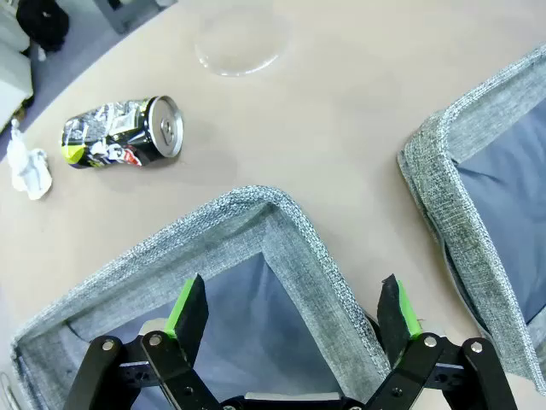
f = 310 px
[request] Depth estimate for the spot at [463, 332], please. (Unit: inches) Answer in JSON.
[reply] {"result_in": 8.2}
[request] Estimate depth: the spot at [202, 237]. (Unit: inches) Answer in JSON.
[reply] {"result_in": 7.2}
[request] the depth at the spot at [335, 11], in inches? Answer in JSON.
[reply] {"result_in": 10.0}
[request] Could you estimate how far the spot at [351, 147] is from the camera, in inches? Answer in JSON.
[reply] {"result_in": 9.4}
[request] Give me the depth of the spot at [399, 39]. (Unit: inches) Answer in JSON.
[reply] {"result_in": 9.5}
